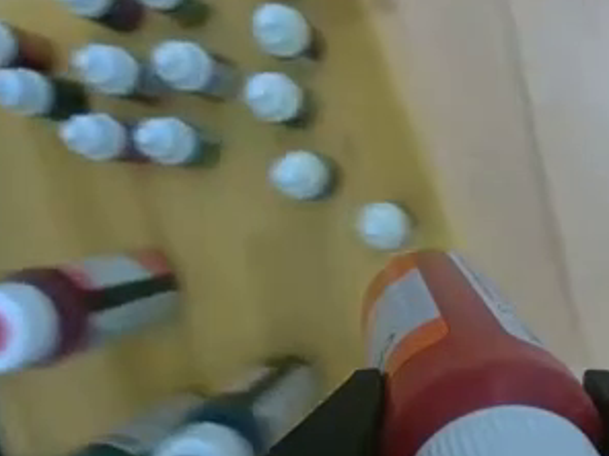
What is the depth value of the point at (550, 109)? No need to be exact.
0.27 meters
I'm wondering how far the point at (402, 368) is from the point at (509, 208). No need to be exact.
0.20 meters
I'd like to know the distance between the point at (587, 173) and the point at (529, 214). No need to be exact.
0.03 meters
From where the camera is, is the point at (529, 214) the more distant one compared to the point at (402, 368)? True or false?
True
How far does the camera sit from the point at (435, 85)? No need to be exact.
0.28 meters
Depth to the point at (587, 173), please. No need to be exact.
0.27 meters
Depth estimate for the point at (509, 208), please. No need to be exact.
0.28 meters
